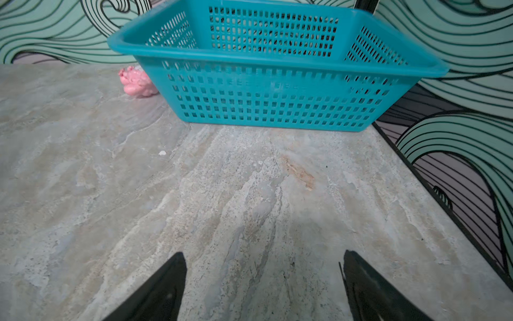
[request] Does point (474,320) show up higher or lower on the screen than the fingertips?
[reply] lower
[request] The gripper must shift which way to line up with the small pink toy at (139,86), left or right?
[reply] left
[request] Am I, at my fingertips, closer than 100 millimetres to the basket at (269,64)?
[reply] nope
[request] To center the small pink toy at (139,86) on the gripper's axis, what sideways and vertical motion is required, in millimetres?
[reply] 182 millimetres to the left and 56 millimetres up
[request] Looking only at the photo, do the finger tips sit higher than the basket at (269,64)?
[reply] nope
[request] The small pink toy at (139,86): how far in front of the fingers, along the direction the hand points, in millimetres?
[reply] 228 millimetres
